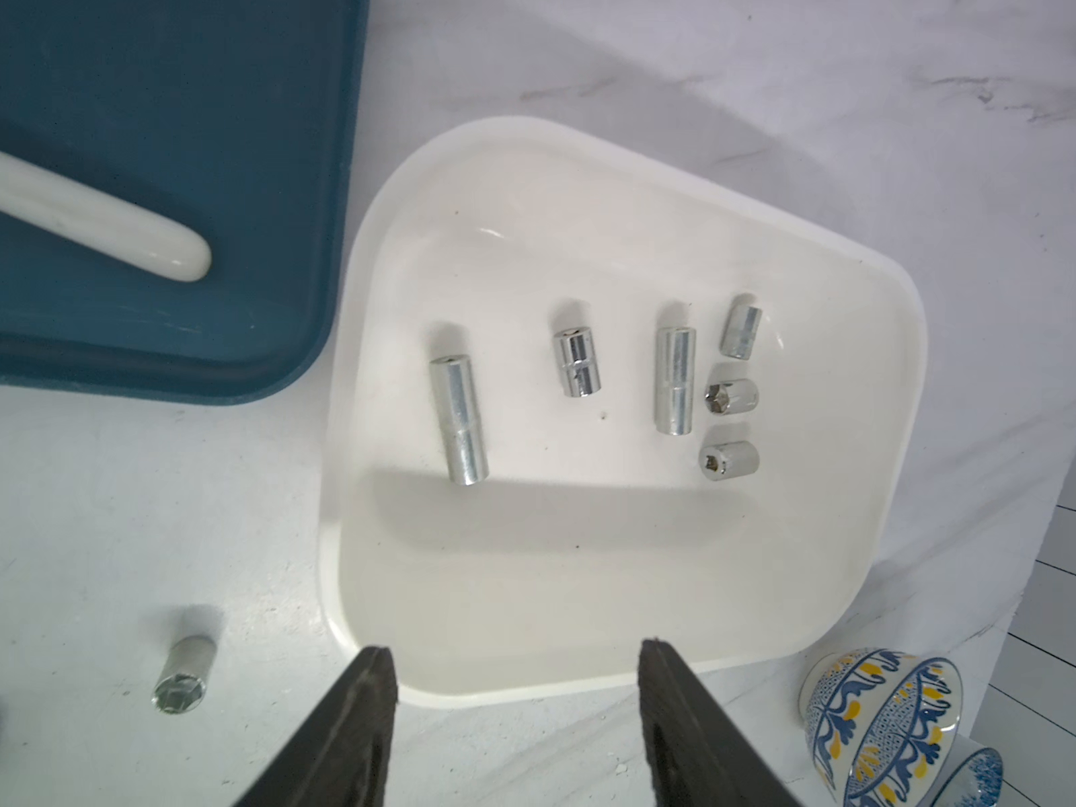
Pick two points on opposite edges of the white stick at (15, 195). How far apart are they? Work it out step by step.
True span ~ 1.4 cm
Edges: (8, 215), (29, 163)
Span in the image = sqrt((29 - 8)**2 + (215 - 163)**2) = 56 px
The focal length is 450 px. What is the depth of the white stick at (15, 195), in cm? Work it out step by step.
Distance = focal length * true span / span in the image = 450 * 1.4 / 56 = 11.2 cm
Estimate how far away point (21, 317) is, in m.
0.134
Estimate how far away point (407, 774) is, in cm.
22.2
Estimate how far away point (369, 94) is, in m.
0.156
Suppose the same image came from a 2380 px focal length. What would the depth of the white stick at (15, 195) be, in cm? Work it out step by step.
Distance = focal length * true span / span in the image = 2380 * 1.4 / 56 = 59.5 cm
